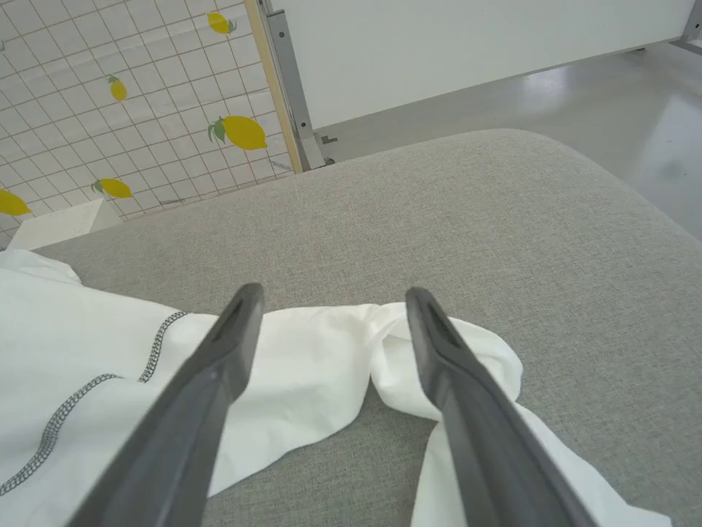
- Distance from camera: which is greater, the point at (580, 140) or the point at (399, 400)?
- The point at (580, 140)
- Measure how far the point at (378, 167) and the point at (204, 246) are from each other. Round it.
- 7 in
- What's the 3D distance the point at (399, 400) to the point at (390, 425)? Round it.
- 1 in
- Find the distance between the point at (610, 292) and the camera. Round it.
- 10 in
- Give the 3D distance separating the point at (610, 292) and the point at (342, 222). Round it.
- 7 in
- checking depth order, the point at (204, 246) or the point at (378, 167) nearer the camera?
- The point at (204, 246)
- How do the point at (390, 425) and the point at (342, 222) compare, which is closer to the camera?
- The point at (390, 425)
